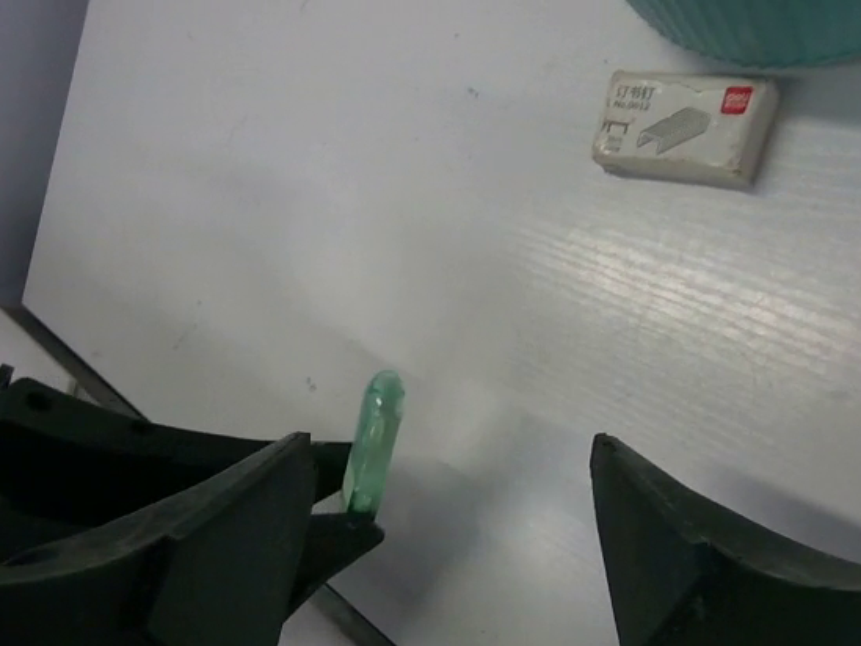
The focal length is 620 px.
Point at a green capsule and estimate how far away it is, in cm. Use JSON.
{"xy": [364, 479], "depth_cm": 19.8}
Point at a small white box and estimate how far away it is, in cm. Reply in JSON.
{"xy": [697, 129], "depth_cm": 19.4}
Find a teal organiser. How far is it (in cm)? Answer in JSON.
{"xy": [748, 32], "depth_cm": 15.9}
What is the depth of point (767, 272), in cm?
19.4
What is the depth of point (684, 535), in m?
0.086
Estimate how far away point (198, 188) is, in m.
0.386
